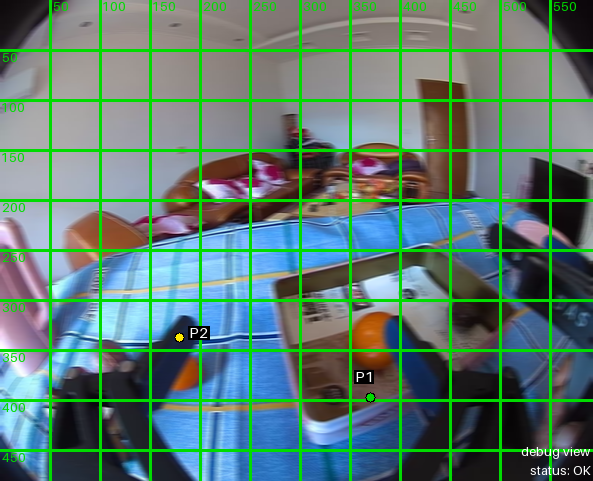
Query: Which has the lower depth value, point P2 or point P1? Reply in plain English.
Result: Of the two, point P2 and point P1, the one nearest the camera is point P2.
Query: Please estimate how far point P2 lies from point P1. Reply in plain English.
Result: A string stretched from point P2 to point P1 would measure 0.14 meters.
